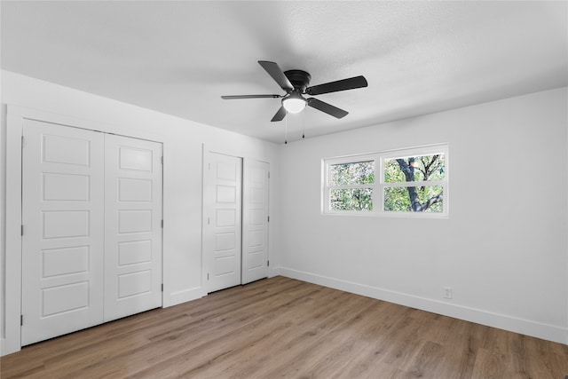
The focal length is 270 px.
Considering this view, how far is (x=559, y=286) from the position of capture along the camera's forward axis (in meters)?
2.67

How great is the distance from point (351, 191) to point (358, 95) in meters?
1.84

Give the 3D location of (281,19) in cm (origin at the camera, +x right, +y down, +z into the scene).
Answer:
(-1, -107, 172)

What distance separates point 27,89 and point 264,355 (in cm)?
324

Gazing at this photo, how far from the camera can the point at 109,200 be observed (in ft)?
9.95

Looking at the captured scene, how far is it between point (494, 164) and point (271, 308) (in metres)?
3.10

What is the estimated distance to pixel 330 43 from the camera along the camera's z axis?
1.97 metres

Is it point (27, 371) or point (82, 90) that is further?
point (82, 90)

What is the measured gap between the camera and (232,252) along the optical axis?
4371 mm

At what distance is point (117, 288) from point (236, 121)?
251 cm

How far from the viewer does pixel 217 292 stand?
4102 mm

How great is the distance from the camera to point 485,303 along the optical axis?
304 cm

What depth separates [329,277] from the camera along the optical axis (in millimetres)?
4426

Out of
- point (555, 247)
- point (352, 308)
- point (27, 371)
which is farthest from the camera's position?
point (352, 308)

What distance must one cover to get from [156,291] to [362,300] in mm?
2726

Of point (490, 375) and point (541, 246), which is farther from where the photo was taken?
point (541, 246)

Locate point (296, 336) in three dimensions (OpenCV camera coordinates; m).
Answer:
(0.13, 1.48, 2.75)

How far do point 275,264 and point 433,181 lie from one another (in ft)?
9.88

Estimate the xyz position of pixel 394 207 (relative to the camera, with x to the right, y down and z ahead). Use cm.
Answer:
(158, 25, 391)

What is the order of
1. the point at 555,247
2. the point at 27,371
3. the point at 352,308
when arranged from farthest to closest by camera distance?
the point at 352,308 > the point at 555,247 > the point at 27,371

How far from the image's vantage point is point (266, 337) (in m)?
2.72

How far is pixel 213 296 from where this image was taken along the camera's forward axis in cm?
391

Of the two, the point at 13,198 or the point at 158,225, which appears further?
the point at 158,225
